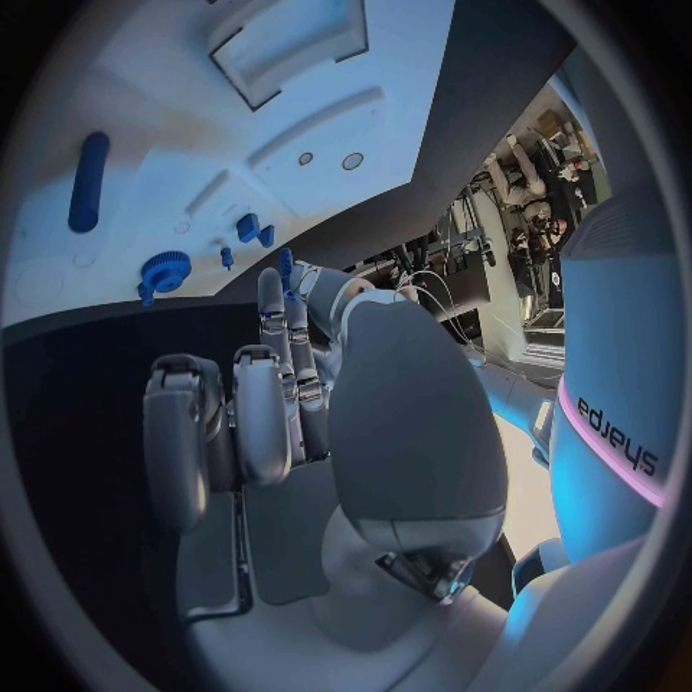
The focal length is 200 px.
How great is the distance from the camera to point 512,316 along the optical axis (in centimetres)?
244.9

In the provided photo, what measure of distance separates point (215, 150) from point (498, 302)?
3.59 metres

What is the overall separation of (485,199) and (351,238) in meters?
3.22

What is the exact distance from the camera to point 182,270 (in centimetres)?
17.6

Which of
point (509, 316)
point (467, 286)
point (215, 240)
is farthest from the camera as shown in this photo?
point (509, 316)

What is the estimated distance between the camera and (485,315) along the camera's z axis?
2.64 metres

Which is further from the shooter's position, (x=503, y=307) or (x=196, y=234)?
(x=503, y=307)

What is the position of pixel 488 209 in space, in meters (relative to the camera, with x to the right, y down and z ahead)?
(2.249, -1.666, 2.186)

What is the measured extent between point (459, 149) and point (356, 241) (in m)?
0.28

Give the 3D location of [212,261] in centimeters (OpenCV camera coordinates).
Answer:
(-17.5, -9.2, 22.2)

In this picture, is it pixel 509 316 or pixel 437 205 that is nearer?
pixel 437 205

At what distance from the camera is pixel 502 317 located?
99.68 inches

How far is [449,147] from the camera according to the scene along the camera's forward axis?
17.7cm

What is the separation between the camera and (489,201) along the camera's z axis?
2137 mm

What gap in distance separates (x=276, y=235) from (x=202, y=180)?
0.14 metres

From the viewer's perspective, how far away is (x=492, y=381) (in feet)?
1.20

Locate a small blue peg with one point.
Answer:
(284, 263)

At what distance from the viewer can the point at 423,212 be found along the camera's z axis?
1.279 ft
